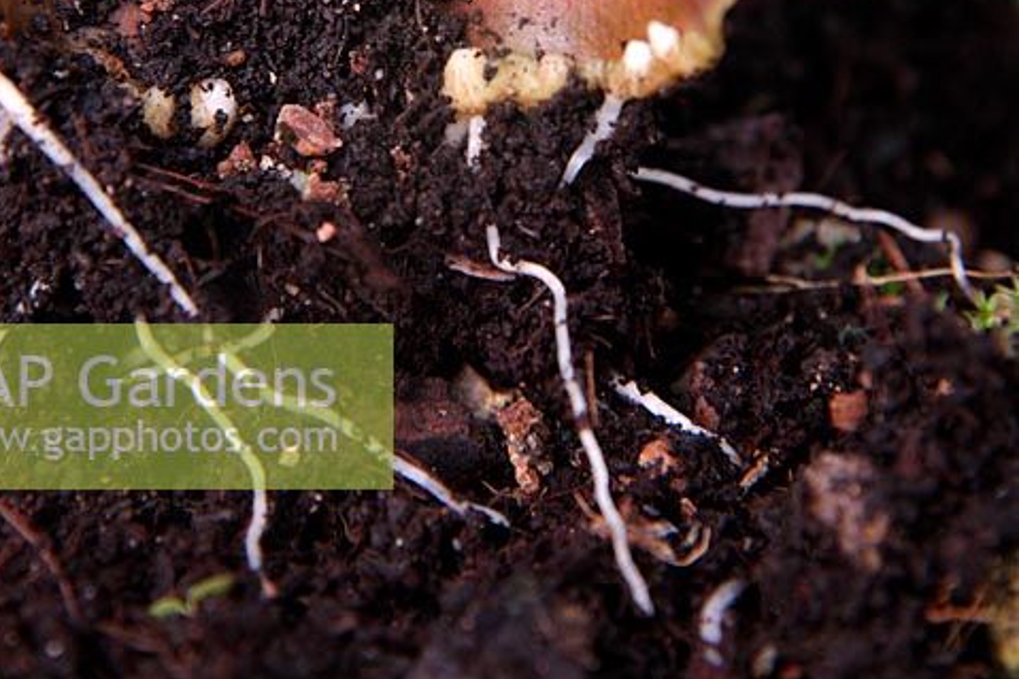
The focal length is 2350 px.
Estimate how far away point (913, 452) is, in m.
0.105
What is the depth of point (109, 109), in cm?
11.4
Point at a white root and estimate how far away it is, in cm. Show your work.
Position in the image: (581, 416)
Edge pixels: (492, 224), (649, 616)
Span in the image = √((649 - 492)² + (616 - 224)²) = 422 px
Actual span ≈ 1.9 cm
Depth = focal length × actual span / span in the image = 2350 × 1.9 / 422 = 10.6 cm
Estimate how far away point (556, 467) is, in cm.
11.2
